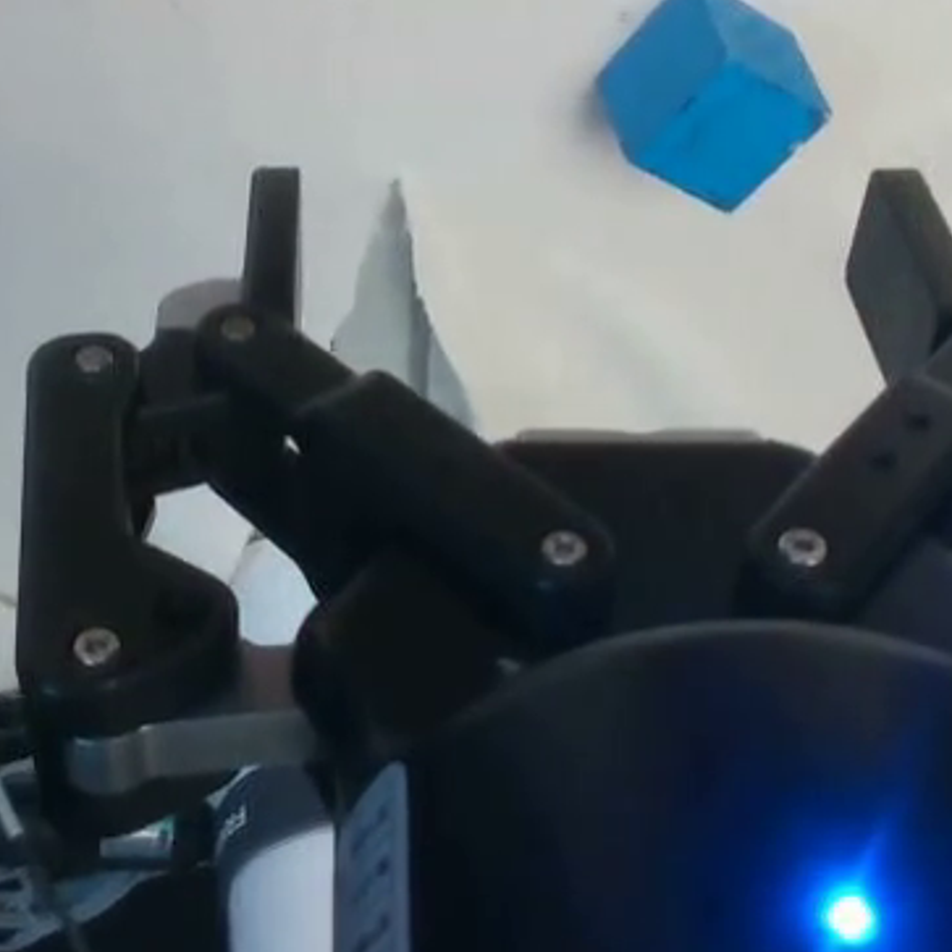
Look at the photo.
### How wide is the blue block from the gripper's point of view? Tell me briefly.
About 68 mm.

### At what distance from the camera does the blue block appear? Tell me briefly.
It's about 515 mm away.

